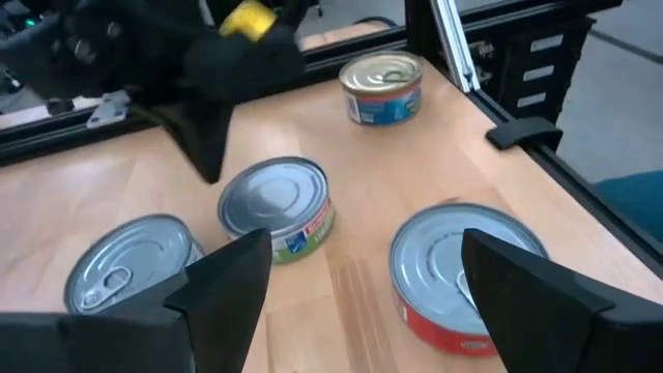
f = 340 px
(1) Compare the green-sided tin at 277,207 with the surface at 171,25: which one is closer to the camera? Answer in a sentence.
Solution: Between the surface at 171,25 and the green-sided tin at 277,207, the nearer to the camera turns out to be the surface at 171,25.
